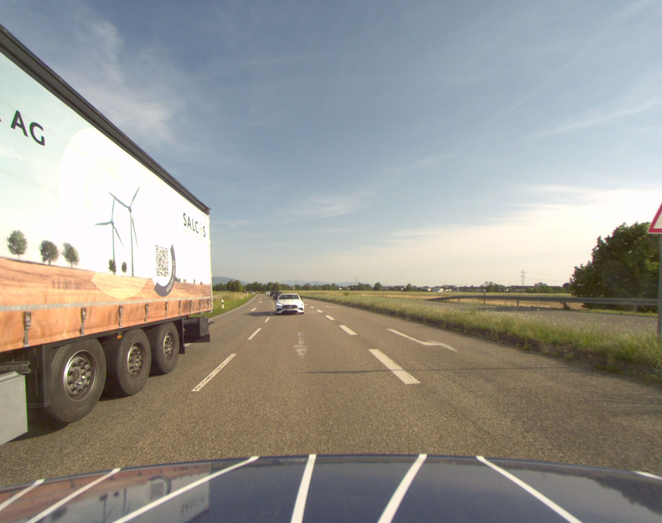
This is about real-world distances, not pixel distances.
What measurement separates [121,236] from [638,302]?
69.5 ft

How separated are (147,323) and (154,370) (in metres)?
1.04

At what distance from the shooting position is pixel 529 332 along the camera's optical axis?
8.99 metres

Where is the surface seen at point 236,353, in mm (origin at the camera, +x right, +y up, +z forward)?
(-2639, -2533, 8649)

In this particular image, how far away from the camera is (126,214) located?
15.5 feet

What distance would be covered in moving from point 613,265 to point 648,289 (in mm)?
2065

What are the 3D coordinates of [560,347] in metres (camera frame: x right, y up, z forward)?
(4.96, -1.90, 7.26)

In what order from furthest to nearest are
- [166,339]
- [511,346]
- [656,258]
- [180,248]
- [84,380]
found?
[656,258]
[511,346]
[180,248]
[166,339]
[84,380]

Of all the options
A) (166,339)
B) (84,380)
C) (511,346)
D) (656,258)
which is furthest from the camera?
(656,258)

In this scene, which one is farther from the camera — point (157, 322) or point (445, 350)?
point (445, 350)

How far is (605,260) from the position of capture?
71.4ft

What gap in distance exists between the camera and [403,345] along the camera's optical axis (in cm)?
928

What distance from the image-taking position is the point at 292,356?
8.08 meters

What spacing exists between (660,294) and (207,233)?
2461 centimetres

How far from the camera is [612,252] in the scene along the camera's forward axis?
21562mm

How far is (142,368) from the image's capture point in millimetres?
5068

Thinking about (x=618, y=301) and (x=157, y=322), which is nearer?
(x=157, y=322)

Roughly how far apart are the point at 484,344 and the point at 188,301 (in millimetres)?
7882

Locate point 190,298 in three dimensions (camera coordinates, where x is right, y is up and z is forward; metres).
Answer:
(-3.29, -0.88, 7.36)

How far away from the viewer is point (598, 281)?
2073 cm

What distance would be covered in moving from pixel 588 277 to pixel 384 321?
14.3 metres

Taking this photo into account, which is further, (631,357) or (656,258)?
(656,258)

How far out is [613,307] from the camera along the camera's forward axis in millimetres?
20360
